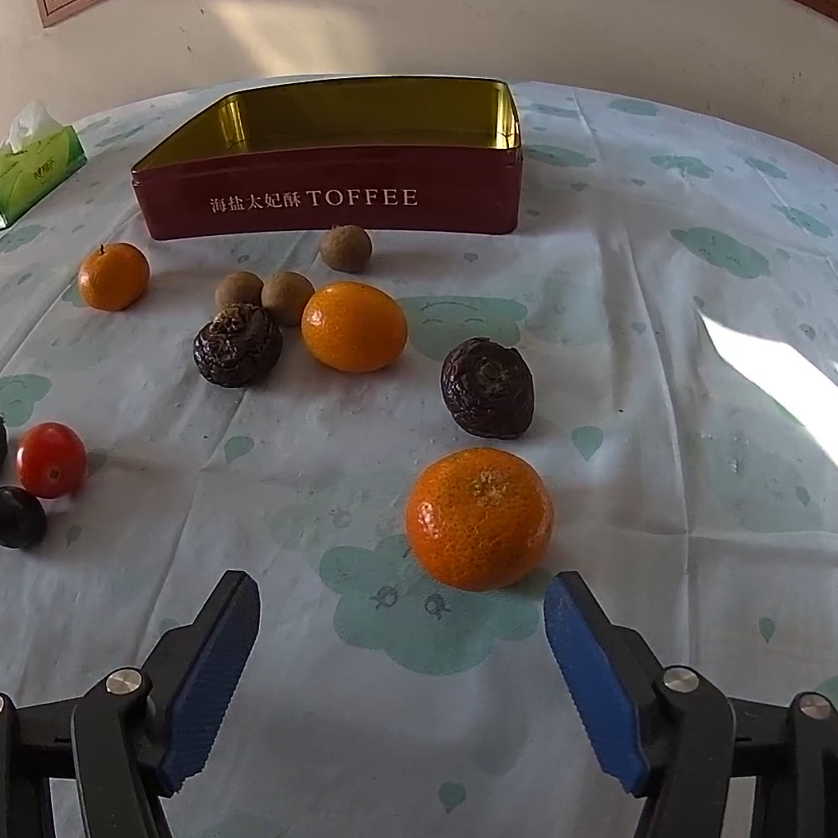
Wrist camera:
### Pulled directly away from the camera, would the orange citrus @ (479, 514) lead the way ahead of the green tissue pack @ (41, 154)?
no

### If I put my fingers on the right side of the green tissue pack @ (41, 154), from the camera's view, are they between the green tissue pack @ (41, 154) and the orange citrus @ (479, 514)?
yes

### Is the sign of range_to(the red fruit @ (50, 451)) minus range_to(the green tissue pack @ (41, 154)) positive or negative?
negative

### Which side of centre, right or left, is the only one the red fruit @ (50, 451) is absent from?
right

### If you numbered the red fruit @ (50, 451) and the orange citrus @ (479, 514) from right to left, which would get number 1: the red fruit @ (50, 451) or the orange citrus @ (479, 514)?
the orange citrus

